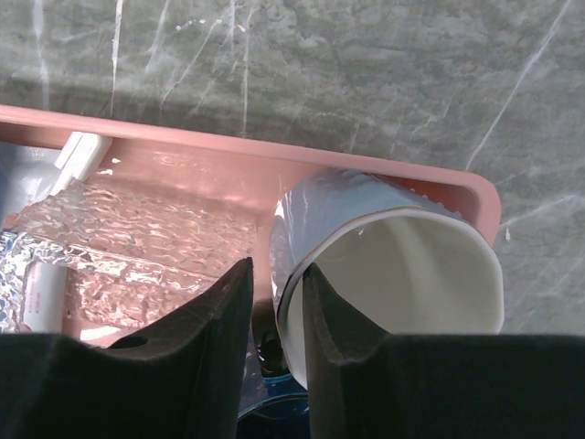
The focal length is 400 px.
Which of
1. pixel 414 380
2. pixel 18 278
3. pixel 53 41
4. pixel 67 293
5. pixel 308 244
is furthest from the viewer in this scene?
pixel 67 293

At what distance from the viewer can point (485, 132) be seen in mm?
242

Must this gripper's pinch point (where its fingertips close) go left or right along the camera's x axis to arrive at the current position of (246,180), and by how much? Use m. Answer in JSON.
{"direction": "left", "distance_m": 0.021}

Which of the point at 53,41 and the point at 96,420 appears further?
the point at 53,41

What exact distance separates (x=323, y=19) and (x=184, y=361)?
208 millimetres

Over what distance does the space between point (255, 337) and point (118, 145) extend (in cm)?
12.9

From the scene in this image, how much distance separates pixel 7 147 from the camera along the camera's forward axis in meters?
0.21

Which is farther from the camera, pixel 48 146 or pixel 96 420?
pixel 48 146

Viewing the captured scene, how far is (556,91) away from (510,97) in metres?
0.03

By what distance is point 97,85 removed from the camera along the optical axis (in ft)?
0.70

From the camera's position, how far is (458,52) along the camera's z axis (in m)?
0.23

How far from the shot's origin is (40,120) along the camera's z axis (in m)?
0.14

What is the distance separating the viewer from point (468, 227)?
0.13 meters

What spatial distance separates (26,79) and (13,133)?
0.03 metres

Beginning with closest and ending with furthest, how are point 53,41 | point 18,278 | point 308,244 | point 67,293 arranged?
point 308,244 < point 18,278 < point 53,41 < point 67,293

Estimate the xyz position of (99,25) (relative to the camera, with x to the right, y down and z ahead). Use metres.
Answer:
(-0.102, -0.102, 0.206)

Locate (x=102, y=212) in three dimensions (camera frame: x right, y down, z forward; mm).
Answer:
(-87, -3, 181)

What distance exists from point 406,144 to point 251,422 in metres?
0.17

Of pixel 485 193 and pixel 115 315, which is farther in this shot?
pixel 115 315

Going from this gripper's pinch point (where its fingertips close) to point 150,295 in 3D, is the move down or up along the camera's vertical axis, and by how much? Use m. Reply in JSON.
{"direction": "down", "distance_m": 0.029}

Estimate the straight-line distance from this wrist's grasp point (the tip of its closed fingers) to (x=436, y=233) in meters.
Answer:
0.07

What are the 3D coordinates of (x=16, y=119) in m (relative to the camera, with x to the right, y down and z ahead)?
(-0.097, -0.035, 0.138)

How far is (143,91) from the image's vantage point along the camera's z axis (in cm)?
21.7

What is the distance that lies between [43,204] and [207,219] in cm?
7.8

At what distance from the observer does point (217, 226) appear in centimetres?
20.9

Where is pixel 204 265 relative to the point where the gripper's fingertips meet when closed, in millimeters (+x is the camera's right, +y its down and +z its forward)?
(-31, 1, 17)

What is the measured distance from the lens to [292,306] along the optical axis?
13.5 cm
